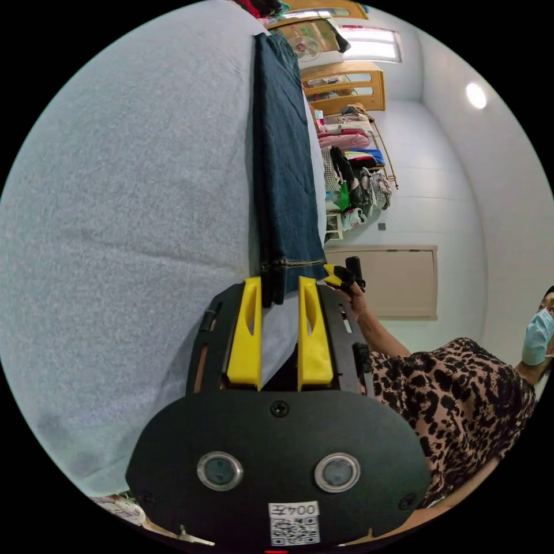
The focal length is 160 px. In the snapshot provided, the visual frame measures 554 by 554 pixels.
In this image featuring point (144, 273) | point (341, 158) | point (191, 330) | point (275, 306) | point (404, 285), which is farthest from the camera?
point (404, 285)

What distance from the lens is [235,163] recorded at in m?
0.178

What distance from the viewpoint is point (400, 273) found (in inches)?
95.49

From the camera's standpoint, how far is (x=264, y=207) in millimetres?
222

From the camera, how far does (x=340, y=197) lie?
220.5 centimetres

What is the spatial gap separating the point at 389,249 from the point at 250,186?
3.097 m

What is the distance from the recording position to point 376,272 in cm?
262.1

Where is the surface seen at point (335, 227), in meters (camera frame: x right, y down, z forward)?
(0.985, -0.958, 2.636)

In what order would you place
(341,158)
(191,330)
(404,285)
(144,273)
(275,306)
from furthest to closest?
(404,285) > (341,158) > (275,306) > (191,330) > (144,273)

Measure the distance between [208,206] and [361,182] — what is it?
2.831 metres

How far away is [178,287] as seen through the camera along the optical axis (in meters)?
0.126

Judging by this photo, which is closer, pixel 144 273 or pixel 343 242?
pixel 144 273

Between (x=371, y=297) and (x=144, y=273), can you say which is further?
(x=371, y=297)

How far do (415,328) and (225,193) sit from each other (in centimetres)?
348.7

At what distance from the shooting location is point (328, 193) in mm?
2174

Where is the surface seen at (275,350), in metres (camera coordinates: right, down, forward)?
(-0.007, 0.131, 0.301)

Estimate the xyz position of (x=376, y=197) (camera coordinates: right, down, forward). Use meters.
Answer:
(1.568, -1.365, 2.125)

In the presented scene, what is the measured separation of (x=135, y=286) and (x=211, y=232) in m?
0.094

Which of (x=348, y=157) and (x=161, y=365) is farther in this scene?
(x=348, y=157)

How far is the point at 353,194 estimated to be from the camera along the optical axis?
7.055ft

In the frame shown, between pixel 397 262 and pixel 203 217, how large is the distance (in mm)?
3200

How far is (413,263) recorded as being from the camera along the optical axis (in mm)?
2313

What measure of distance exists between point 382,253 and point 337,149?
189.5 cm
